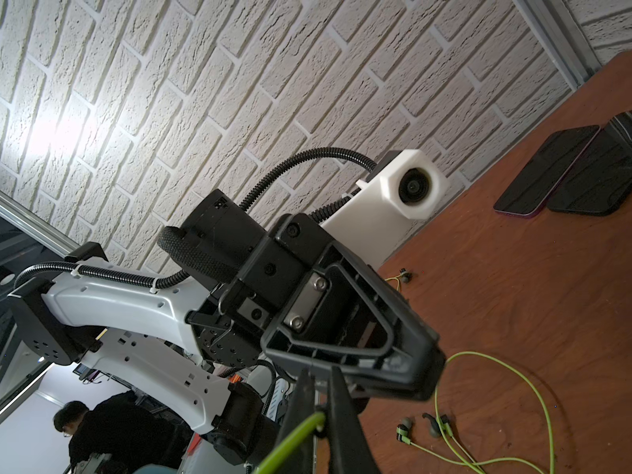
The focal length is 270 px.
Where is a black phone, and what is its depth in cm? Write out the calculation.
Pixel: (521, 201)
Edge pixels: (510, 214), (580, 127)
Size in pixels = √((580 − 510)² + (214 − 127)²) = 112 px
Actual size ≈ 14.6 cm
Depth = focal length × actual size / size in pixels = 270 × 14.6 / 112 = 35.2 cm
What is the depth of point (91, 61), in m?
0.527
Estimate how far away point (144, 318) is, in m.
0.281
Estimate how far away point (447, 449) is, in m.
0.265
